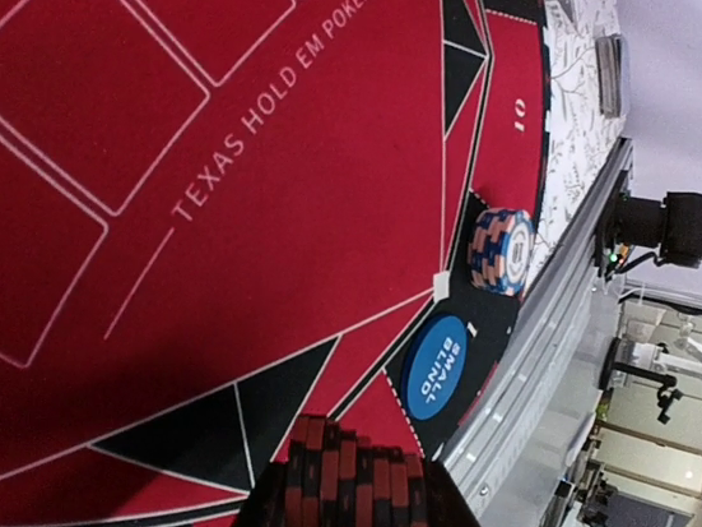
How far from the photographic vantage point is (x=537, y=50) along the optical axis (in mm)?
228

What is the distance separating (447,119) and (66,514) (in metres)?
0.18

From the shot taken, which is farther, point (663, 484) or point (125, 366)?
point (663, 484)

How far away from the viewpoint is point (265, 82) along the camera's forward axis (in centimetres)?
10.1

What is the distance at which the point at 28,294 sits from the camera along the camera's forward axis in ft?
0.23

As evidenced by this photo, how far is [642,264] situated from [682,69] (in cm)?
36.6

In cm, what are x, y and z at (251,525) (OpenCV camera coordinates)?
(-1.7, 4.6, 6.6)

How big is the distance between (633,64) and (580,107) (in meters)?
0.37

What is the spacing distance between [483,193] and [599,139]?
297 mm

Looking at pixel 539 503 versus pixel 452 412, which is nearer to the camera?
pixel 452 412

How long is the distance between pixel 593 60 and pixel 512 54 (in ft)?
0.77

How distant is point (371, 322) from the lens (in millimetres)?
149

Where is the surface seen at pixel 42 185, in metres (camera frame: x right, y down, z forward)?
(-0.059, -0.015, 0.068)

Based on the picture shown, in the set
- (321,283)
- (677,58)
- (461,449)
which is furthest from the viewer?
(677,58)

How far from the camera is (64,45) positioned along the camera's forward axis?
6.4 centimetres

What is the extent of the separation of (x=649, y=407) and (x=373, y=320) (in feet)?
15.44

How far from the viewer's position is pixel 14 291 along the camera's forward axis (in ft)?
0.22

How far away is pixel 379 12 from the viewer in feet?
0.41

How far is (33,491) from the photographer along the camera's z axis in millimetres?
71

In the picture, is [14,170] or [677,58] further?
[677,58]

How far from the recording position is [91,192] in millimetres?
76

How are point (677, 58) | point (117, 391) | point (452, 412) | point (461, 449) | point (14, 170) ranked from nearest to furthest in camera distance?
point (14, 170)
point (117, 391)
point (452, 412)
point (461, 449)
point (677, 58)

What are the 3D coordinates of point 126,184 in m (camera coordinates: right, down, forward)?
(-0.046, -0.016, 0.081)
